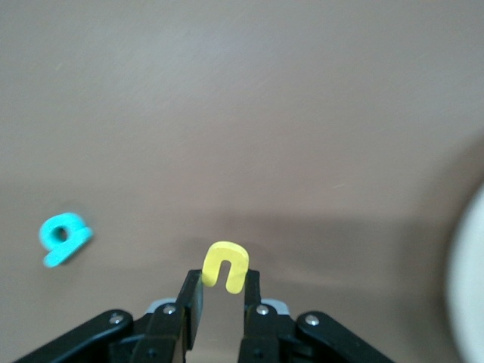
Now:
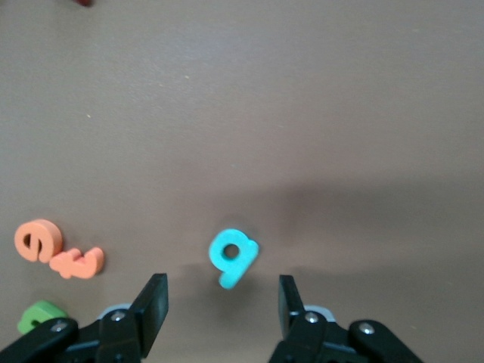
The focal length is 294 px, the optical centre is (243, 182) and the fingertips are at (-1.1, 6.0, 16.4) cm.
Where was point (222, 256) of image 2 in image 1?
[52, 237]
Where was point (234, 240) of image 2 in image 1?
[67, 223]
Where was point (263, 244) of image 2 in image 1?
[98, 232]
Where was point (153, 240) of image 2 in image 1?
out of view
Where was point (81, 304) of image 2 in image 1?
out of view
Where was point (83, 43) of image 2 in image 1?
out of view
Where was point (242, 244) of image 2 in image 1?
[75, 229]
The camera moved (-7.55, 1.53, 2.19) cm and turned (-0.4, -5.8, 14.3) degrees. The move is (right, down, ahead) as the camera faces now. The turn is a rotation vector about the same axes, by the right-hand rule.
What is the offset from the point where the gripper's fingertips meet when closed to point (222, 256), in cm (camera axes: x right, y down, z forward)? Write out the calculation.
Same point in image 1: (52, 237)
Lens distortion: small
With the camera's turn undone = (52, 237) rotated by (0.4, 5.8, -14.3) degrees = (110, 271)
Parallax in x = 110 - 222 = -112 px
Pixels from centre = 110 - 243 = -133 px
Depth = (focal length · move right - pixels from centre · move ahead) / parallax = (294 · (-7.55) - (-133) · 2.19) / (-112) = (-2219.7 - (-291.27)) / (-112) = -1928.43 / (-112) = 17.2 cm
Right of the camera = (x - centre x) · depth / focal length = (222 - 243) · 17.2 / 294 = -1.2 cm
Down from the camera = (y - centre y) · depth / focal length = (256 - 182) · 17.2 / 294 = 4.3 cm
Offset = (right, down, depth) - fingertips = (-1.2, 4.3, 17.2) - (-1.1, 6.0, 16.4) = (-0.1, -1.7, 0.8) cm
Between the fingers? maybe
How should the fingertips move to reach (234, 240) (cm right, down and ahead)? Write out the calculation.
Same point in image 1: (67, 223)
Lens distortion: small
With the camera's turn undone = (67, 223) rotated by (0.4, 5.8, -14.3) degrees = (119, 255)
Parallax in x = 119 - 234 = -115 px
Pixels from centre = 119 - 243 = -124 px
Depth = (focal length · move right - pixels from centre · move ahead) / parallax = (294 · (-7.55) - (-124) · 2.19) / (-115) = (-2219.7 - (-271.56)) / (-115) = -1948.14 / (-115) = 16.9 cm
Right of the camera = (x - centre x) · depth / focal length = (234 - 243) · 16.9 / 294 = -0.5 cm
Down from the camera = (y - centre y) · depth / focal length = (240 - 182) · 16.9 / 294 = 3.3 cm
Offset = (right, down, depth) - fingertips = (-0.5, 3.3, 16.9) - (-1.1, 6.0, 16.4) = (0.6, -2.7, 0.5) cm
Between the fingers? no
